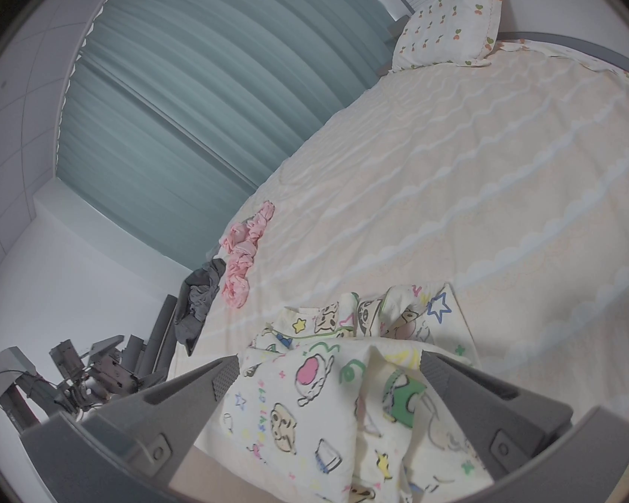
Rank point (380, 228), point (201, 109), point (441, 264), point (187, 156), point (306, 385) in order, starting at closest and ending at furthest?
point (306, 385) < point (441, 264) < point (380, 228) < point (201, 109) < point (187, 156)

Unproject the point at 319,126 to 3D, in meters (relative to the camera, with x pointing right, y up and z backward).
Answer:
(0.029, 0.929, -1.302)

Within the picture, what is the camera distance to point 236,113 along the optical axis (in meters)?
1.216

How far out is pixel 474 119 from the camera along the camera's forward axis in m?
0.219

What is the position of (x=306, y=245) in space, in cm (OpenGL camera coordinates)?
(-1.5, 1.1, -37.0)

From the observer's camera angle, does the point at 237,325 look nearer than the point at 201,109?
Yes

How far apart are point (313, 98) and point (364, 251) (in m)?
1.413

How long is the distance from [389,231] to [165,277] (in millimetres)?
2697

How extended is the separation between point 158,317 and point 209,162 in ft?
5.897

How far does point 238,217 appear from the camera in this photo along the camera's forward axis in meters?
1.289

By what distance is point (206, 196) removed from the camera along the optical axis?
5.408 ft

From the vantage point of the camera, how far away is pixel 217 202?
1.704 m

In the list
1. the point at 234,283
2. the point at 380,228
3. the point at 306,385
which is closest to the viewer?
the point at 306,385

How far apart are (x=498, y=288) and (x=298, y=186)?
0.617 m

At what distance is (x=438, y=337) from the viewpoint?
13.1 cm

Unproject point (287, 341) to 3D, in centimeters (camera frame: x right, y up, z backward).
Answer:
(-3.7, -12.1, -24.5)

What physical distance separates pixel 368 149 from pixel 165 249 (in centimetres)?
261.1

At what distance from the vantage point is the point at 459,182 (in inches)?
7.68

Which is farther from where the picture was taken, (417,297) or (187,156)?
(187,156)

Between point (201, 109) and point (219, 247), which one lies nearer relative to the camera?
point (219, 247)

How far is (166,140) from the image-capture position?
1263 mm

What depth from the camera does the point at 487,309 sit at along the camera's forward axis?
0.116m

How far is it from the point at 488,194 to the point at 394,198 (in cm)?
12.9
